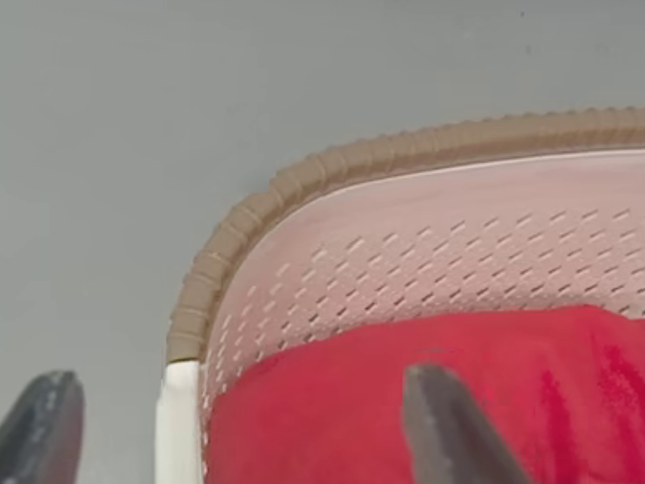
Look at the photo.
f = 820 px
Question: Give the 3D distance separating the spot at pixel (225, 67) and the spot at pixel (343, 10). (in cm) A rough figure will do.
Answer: I'd say 7 centimeters.

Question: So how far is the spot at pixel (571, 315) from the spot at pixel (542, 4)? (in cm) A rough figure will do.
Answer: They're about 21 centimeters apart.

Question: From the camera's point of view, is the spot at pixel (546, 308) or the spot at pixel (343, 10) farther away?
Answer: The spot at pixel (343, 10).

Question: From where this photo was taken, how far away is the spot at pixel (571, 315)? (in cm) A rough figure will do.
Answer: Estimated at 36 centimeters.

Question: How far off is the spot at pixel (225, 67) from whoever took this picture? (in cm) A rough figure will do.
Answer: Close to 43 centimeters.

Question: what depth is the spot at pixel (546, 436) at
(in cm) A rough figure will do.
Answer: 33 centimeters or so.

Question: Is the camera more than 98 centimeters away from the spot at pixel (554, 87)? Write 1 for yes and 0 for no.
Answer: 0

